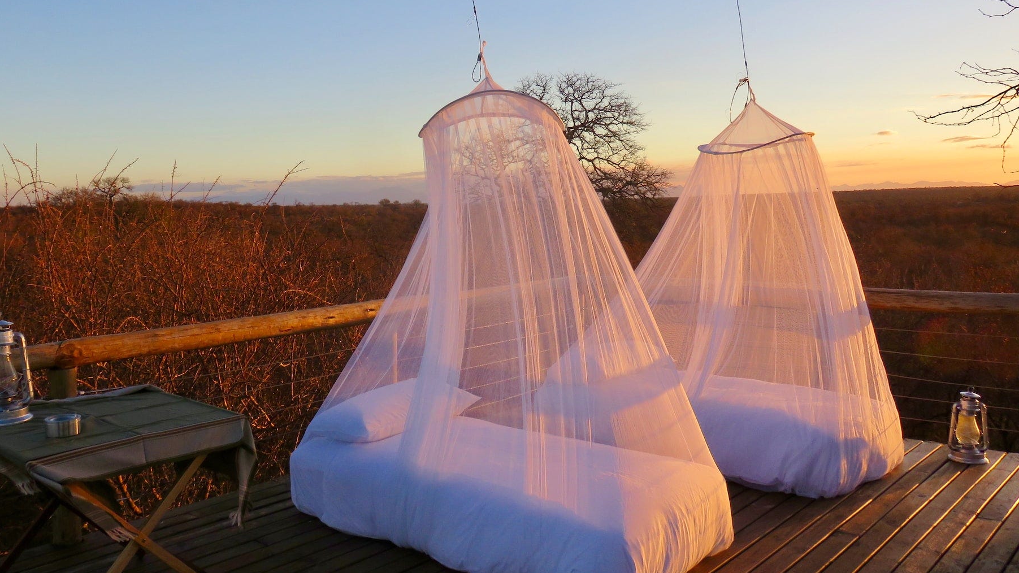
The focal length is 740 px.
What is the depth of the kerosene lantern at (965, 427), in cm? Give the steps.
Edges: (968, 390), (968, 464)
True span ≈ 38.2 cm
Span in the image = 464 - 390 = 74 px
Depth = focal length · true span / span in the image = 740 · 38.2 / 74 = 382.0 cm
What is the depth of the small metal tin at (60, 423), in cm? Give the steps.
Edges: (45, 427), (80, 423)
True span ≈ 10.6 cm
Span in the image = √((80 - 45)² + (427 - 423)²) = 35 px
Depth = focal length · true span / span in the image = 740 · 10.6 / 35 = 224.1 cm
